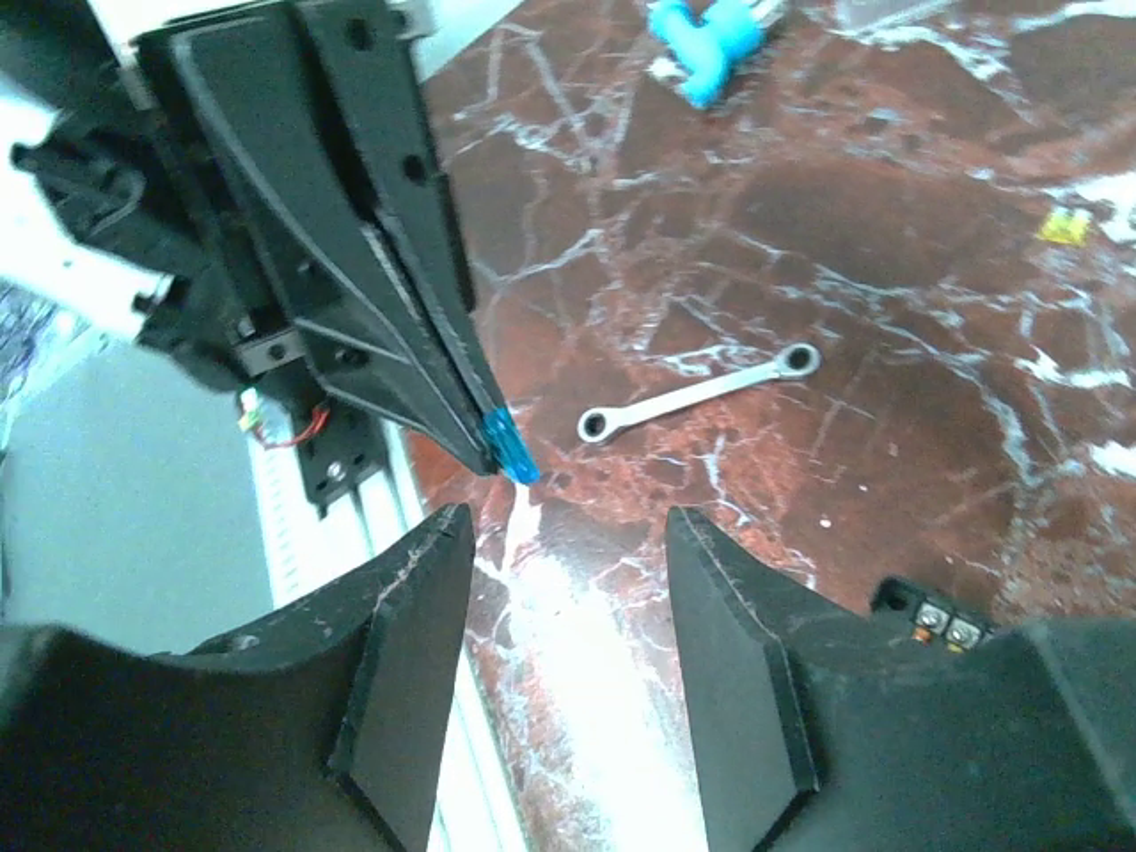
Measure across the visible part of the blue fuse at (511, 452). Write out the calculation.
Physical size ≈ 2.1 cm
Opposite edges: (490, 411), (529, 485)
Size in the image = √((529 - 490)² + (485 - 411)²) = 84 px
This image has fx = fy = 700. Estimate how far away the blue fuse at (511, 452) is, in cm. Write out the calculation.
Depth = focal length · physical size / size in the image = 700 · 2.1 / 84 = 17.5 cm
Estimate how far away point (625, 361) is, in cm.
42.2
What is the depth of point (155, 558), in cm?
55.4
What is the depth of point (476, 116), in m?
0.58
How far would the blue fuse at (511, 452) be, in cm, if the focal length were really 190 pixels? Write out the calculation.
Depth = focal length · physical size / size in the image = 190 · 2.1 / 84 = 4.8 cm
